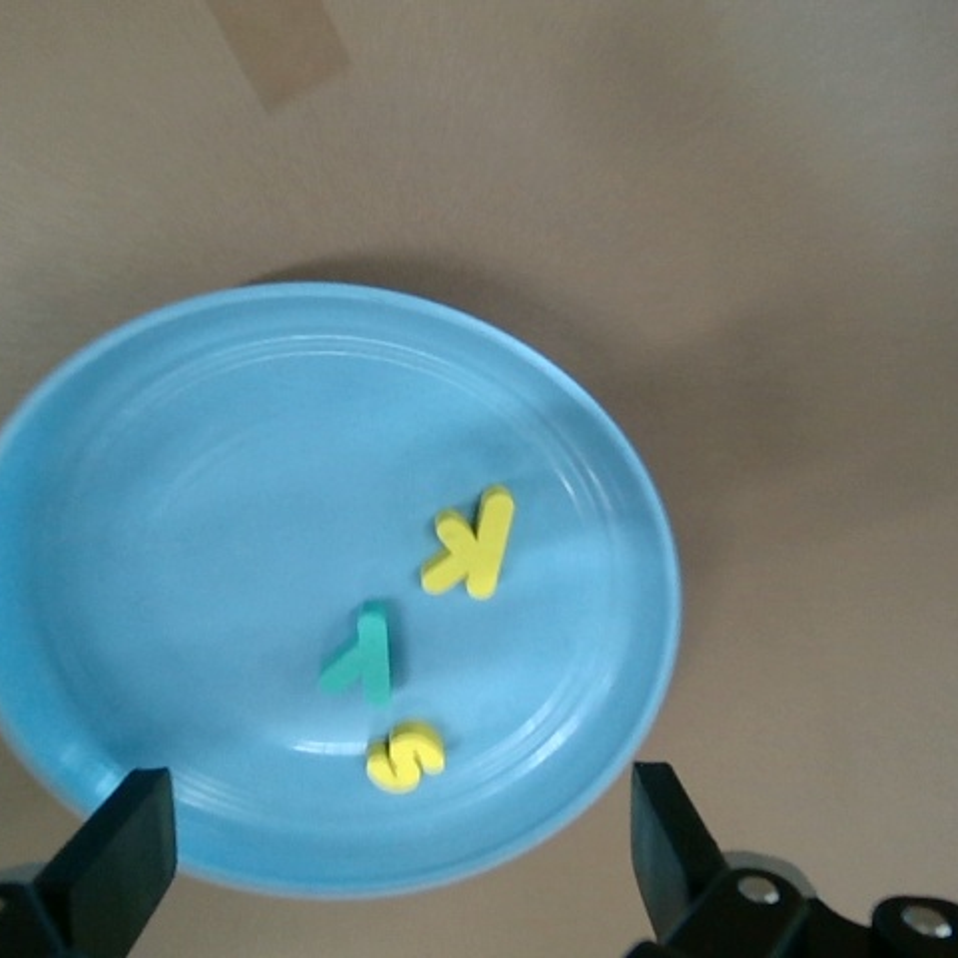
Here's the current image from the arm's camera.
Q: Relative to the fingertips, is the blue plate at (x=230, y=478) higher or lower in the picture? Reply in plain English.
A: The blue plate at (x=230, y=478) is higher in the picture.
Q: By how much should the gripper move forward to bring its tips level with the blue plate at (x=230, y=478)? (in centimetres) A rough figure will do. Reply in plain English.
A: The forward offset of the blue plate at (x=230, y=478) from the gripper's fingertips along the tool axis is 6 cm.
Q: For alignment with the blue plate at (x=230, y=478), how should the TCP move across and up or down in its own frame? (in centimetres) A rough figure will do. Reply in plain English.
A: The sideways and vertical offset from the gripper's axis to the blue plate at (x=230, y=478) is 5 cm left and 6 cm up.
